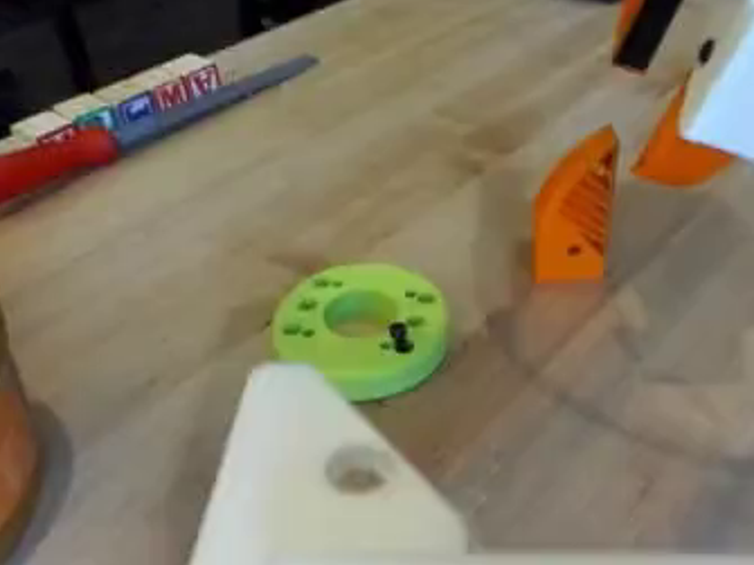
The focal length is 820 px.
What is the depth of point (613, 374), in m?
0.406
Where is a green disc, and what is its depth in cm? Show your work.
Pixel: (361, 320)
Edge pixels: (273, 333), (446, 333)
Apparent size = 446 − 273 = 173 px
Actual size ≈ 8.6 cm
Depth = focal length × actual size / apparent size = 820 × 8.6 / 173 = 40.8 cm
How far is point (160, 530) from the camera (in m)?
0.338
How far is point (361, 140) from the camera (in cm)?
60.0
